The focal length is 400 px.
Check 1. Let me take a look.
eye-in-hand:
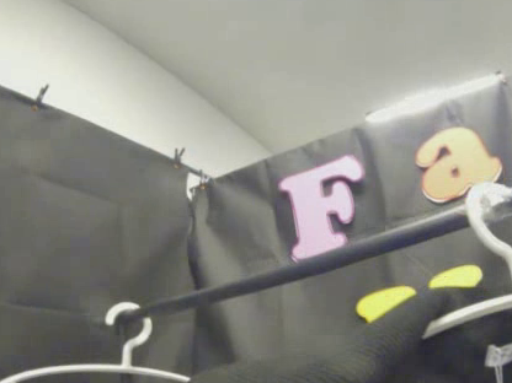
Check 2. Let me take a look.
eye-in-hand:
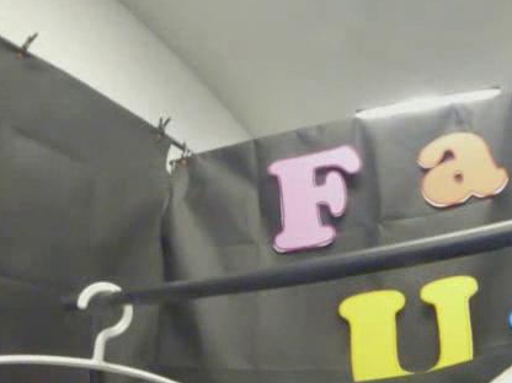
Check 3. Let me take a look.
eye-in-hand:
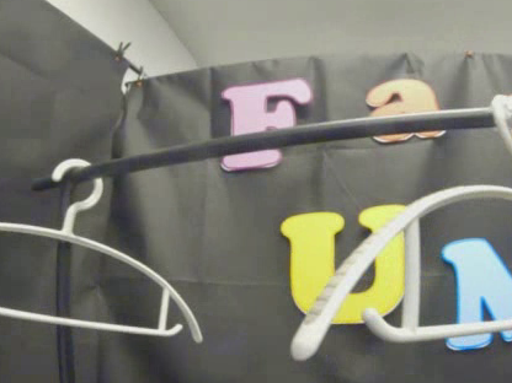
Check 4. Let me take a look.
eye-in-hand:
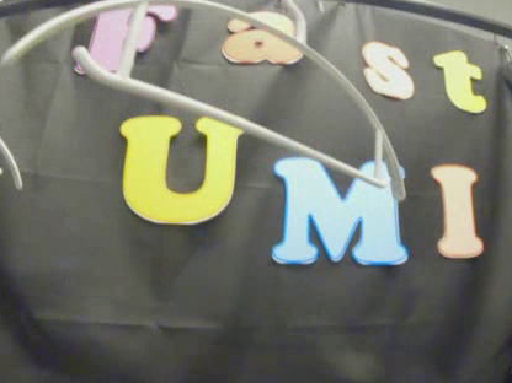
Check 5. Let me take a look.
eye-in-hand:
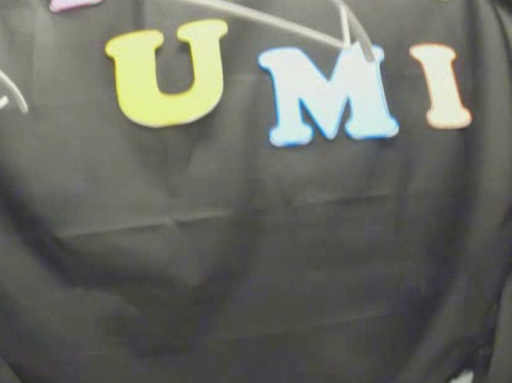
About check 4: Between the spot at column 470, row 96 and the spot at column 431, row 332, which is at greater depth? the spot at column 470, row 96
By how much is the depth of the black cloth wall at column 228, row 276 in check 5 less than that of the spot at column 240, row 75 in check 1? 170.0cm
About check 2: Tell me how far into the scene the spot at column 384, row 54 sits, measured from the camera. 228.6cm
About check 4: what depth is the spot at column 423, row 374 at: 75.2cm
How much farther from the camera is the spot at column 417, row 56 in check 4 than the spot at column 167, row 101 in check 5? 16.4cm
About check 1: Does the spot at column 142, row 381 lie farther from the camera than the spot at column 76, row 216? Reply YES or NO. NO
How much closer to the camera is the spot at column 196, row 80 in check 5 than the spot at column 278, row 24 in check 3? 157.7cm
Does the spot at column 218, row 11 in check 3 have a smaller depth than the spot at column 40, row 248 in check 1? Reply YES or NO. NO
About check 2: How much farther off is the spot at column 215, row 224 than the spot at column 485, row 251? 95.7cm
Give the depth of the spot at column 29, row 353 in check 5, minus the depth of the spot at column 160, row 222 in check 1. -45.6cm
